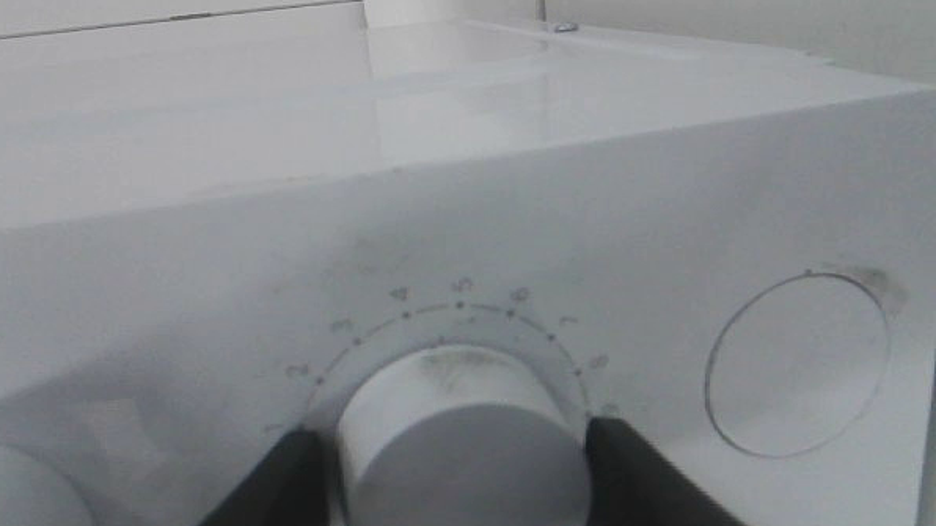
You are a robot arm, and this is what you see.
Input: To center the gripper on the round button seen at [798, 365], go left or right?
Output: right
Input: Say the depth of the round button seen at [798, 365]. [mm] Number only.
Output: 135
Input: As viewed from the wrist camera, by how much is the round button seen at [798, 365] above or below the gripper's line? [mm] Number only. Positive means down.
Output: -11
